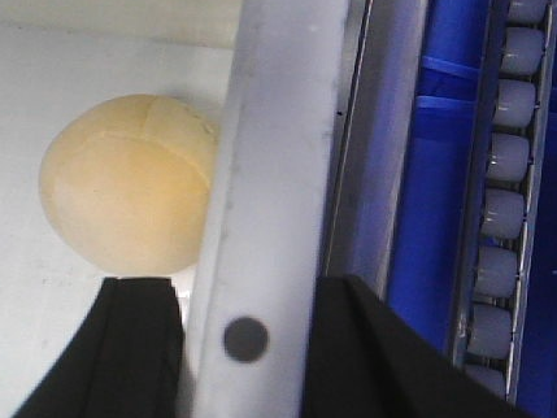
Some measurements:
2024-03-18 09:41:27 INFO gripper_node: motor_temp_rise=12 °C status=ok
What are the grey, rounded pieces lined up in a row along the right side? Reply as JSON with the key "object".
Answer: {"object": "rollers"}
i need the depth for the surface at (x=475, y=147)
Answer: 40.5 cm
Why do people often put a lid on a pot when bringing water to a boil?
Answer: A lid traps heat and steam, so the water boils sooner.
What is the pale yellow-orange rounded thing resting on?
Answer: A whitish surface
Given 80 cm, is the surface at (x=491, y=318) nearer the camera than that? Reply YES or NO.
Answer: YES
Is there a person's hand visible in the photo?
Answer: No, there is no person's hand in view.
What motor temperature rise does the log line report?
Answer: 12 °C
